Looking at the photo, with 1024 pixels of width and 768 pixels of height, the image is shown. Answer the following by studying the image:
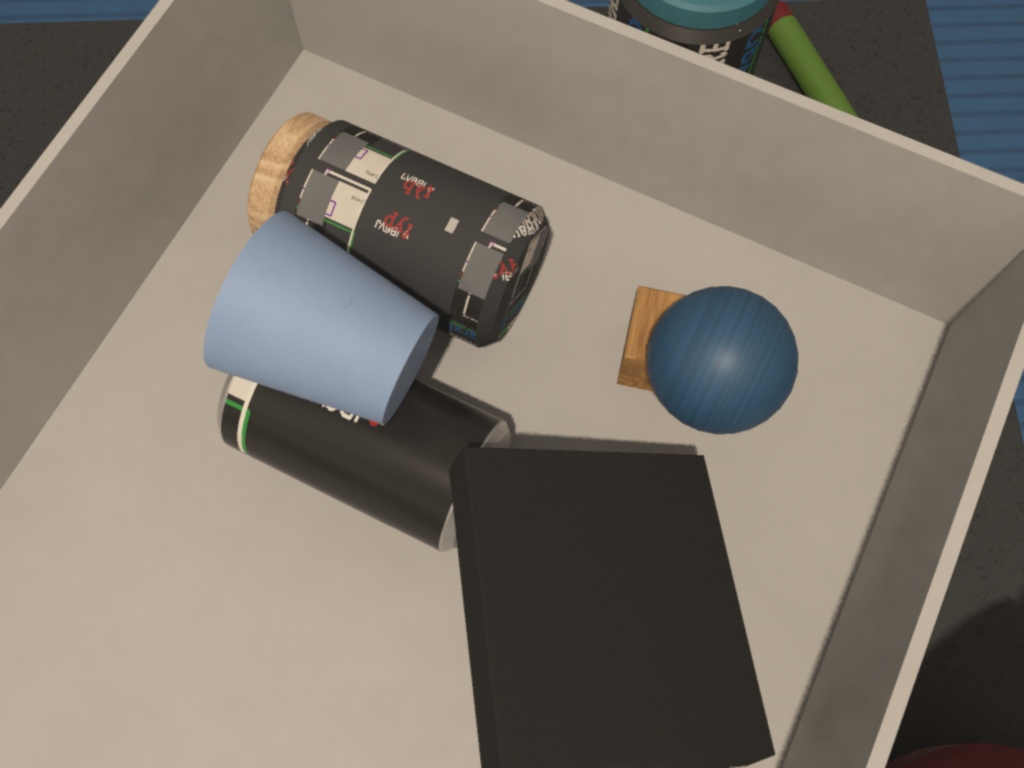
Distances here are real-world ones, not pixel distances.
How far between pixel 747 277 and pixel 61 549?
1.213 ft

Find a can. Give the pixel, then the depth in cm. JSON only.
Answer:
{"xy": [365, 451], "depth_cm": 45.3}

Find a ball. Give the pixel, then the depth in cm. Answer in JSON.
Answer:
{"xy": [722, 360], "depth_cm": 42.9}

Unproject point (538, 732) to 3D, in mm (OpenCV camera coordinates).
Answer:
(10, 125, 377)

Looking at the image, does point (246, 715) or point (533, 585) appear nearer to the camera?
point (533, 585)

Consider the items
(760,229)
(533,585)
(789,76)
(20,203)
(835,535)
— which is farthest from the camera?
(789,76)

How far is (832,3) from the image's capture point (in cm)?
62.1

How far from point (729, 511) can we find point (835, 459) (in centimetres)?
6.1

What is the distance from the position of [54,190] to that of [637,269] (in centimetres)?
28.4

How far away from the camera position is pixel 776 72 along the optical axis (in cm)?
60.3

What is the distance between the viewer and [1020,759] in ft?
1.44

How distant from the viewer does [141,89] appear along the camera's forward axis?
47.7 centimetres

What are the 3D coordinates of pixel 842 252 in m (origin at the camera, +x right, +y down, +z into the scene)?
(0.168, -0.067, 0.532)

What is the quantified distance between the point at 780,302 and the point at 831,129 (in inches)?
4.52

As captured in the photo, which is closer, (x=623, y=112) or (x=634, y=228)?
(x=623, y=112)

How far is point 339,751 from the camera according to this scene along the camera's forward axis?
469 millimetres

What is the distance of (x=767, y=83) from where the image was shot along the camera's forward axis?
45.6 centimetres

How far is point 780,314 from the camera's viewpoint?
0.45m

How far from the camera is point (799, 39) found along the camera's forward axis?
590 mm
